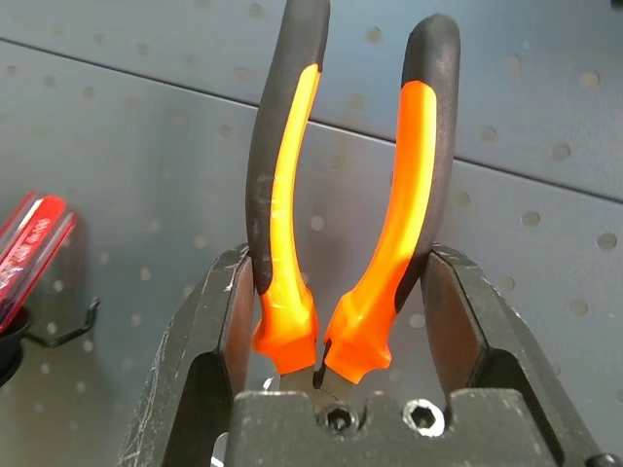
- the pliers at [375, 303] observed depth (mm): 116
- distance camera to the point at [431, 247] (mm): 119
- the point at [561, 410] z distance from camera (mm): 71
